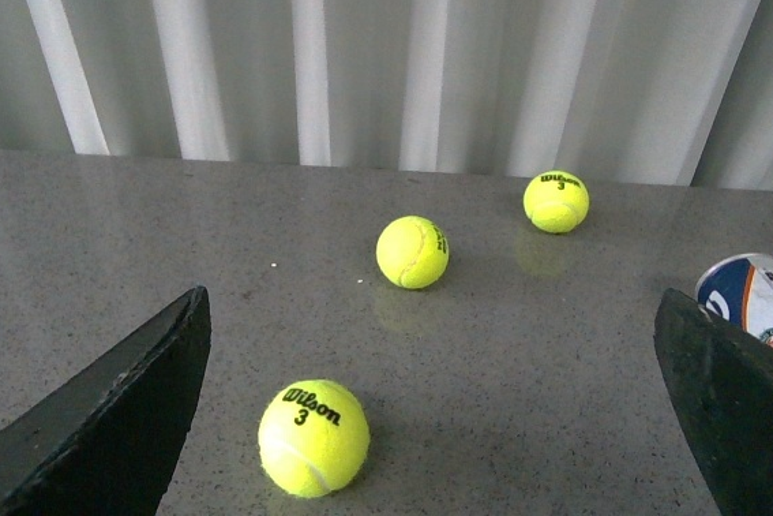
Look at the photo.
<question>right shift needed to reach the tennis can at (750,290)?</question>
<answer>yes</answer>
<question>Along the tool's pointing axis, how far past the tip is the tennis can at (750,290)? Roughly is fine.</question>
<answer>Approx. 23 cm.</answer>
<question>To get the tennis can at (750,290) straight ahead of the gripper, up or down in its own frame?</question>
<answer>Down.</answer>
